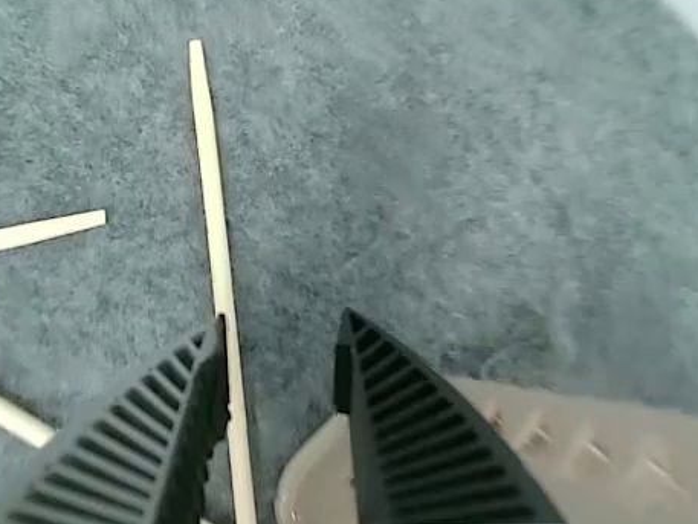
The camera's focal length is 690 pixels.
please estimate depth for pixel <431, 226>
Roughly is fine. Approximately 0.23 m
From this vantage point, how far off is pixel <281, 42>? Roughly is fine. Approximately 0.22 m
Estimate, in the real 3D scene, the distance from pixel <512, 16> to pixel <290, 110>. Roughly is fine. Approximately 0.10 m
Which is nearer in depth, pixel <290, 110> or pixel <512, 16>? Pixel <290, 110>
Which is further into the scene, pixel <127, 303> or pixel <379, 129>? Pixel <379, 129>
I want to know how far pixel <151, 129> is from the camera. Roughly is fine. Approximately 0.20 m
